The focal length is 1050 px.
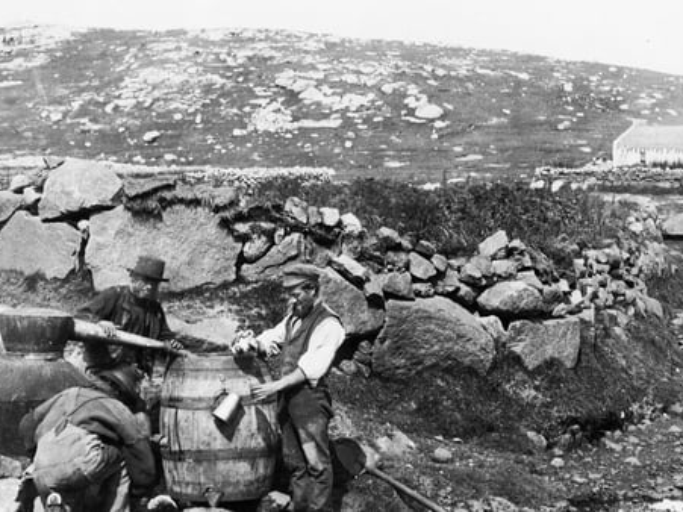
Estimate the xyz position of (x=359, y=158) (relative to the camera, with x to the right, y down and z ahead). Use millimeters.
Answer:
(606, -3255, 34880)

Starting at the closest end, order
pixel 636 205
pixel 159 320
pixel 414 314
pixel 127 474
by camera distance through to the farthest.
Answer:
pixel 127 474
pixel 159 320
pixel 414 314
pixel 636 205

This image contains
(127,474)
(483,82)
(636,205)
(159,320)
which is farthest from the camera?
(483,82)

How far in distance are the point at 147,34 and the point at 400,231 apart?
45.9 metres

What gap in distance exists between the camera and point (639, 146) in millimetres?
40044

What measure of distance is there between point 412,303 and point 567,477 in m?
2.34

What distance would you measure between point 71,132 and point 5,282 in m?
26.9

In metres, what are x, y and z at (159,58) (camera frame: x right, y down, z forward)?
(-8.29, -9.02, 47.70)

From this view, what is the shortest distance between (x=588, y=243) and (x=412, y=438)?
17.3 feet

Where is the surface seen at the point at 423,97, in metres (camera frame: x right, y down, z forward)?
(3.48, -6.73, 44.52)

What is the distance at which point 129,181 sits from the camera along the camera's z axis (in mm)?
11555

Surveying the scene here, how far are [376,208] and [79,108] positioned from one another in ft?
101

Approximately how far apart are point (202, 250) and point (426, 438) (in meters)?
3.20

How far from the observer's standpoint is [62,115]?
3962cm

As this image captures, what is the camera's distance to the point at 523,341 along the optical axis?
36.7 feet

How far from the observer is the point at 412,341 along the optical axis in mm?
10677

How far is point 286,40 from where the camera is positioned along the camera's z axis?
182 ft

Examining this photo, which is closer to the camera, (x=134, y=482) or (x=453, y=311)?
(x=134, y=482)

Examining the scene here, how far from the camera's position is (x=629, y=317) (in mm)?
13149

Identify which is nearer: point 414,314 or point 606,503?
point 606,503

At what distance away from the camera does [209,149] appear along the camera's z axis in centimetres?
3510

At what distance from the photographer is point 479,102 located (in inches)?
1806
